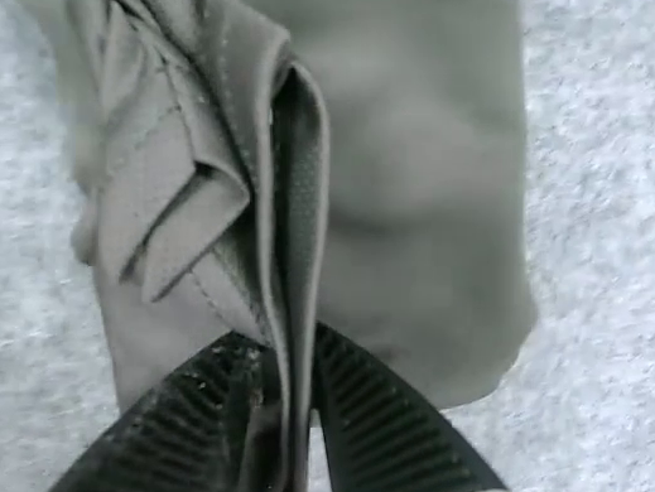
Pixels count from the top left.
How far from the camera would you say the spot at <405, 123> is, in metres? 0.151 metres
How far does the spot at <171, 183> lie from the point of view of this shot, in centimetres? 12.1 centimetres
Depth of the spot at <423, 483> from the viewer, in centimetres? 8.6 centimetres
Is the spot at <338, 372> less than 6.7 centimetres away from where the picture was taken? No
